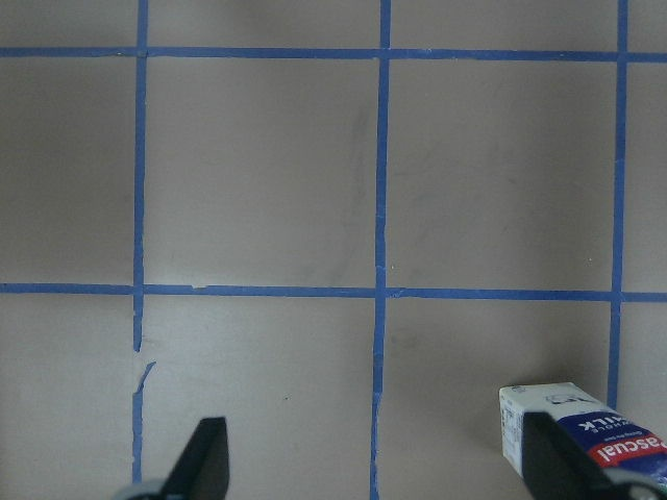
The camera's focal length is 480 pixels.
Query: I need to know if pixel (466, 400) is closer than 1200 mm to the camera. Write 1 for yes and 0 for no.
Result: 1
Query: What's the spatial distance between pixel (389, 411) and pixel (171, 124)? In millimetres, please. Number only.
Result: 363
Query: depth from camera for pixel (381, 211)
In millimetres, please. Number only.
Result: 486
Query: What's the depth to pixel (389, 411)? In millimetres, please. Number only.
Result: 493
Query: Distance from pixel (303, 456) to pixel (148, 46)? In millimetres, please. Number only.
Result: 442
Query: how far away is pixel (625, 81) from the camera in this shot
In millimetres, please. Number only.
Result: 478
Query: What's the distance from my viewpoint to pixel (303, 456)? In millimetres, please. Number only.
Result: 495
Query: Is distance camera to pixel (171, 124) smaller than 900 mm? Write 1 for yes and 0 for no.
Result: 1
